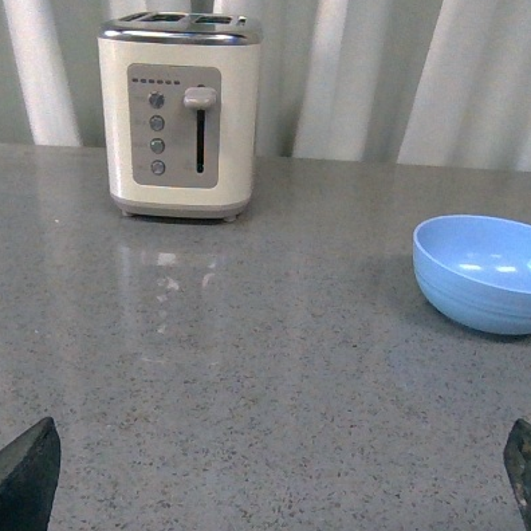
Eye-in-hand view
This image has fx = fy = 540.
Sideways adjustment for the blue bowl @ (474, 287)?
6.3 inches to the right

Can you tell how far the blue bowl is from the camera?
roughly 14.3 inches

